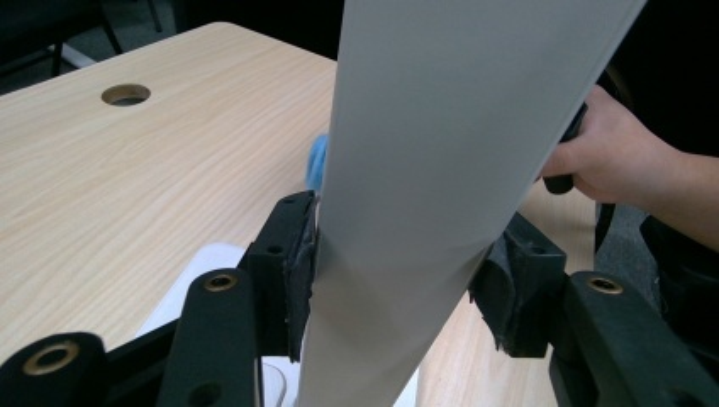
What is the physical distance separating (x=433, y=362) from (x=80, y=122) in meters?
0.402

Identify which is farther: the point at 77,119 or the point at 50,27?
the point at 50,27

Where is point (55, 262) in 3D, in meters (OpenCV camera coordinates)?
(-0.216, 0.041, 0.260)

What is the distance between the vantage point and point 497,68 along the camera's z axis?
0.057 metres

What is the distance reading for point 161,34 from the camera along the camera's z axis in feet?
6.019

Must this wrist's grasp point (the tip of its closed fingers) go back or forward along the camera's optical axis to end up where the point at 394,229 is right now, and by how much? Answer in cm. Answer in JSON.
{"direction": "back", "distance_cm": 3.5}

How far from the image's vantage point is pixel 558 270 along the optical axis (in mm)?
74

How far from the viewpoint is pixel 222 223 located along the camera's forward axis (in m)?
0.306

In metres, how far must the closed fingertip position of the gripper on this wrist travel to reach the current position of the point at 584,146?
0.199

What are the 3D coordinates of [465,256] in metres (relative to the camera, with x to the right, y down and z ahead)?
(0.024, 0.012, 0.082)

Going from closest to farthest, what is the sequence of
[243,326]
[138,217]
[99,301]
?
1. [243,326]
2. [99,301]
3. [138,217]

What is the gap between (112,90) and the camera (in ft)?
1.387

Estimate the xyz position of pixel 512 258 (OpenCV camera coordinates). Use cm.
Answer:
(3.3, 1.2, 7.9)

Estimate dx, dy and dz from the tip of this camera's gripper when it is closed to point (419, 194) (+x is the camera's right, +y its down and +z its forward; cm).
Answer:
(0.2, -0.9, -4.1)

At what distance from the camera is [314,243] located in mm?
91

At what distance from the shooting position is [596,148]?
246mm

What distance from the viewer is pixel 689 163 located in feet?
0.875

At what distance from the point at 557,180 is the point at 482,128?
0.276 meters

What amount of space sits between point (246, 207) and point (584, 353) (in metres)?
0.295

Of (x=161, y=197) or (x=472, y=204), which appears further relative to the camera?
(x=161, y=197)

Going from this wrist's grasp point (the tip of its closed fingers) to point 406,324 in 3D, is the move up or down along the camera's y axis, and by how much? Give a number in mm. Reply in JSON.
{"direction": "down", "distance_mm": 24}

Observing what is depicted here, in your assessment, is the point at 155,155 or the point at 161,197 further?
the point at 155,155

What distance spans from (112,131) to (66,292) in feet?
0.614

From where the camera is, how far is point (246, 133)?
394 millimetres

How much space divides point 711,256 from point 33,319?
0.512 m

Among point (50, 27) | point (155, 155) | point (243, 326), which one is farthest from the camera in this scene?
point (50, 27)

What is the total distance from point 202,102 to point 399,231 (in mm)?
412
